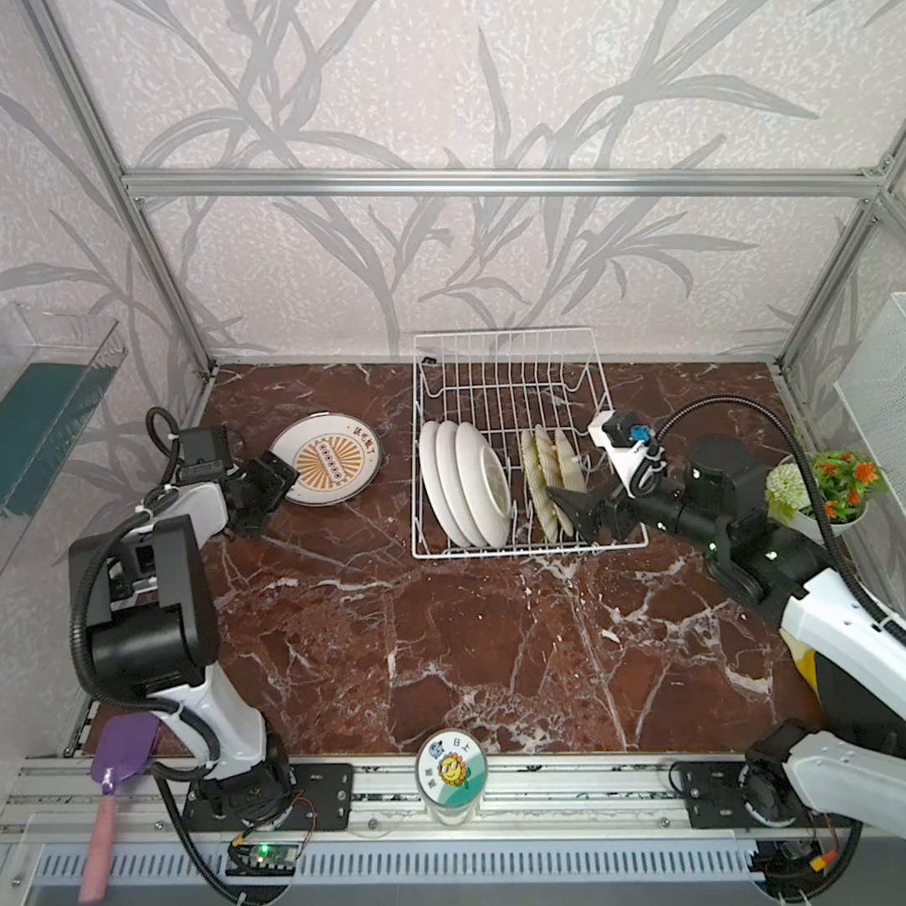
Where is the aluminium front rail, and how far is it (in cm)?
(29, 792), 76.5 cm
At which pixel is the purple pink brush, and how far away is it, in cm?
(129, 740), 79.9 cm
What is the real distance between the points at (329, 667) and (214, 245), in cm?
72.6
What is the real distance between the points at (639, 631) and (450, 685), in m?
0.283
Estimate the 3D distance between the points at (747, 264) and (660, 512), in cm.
67.6
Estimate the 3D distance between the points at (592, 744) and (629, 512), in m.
0.345
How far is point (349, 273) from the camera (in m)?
1.121
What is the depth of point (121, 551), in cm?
52.3
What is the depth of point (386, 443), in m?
1.111
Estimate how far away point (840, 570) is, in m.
0.526
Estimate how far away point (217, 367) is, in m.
1.252
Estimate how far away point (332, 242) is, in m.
1.069
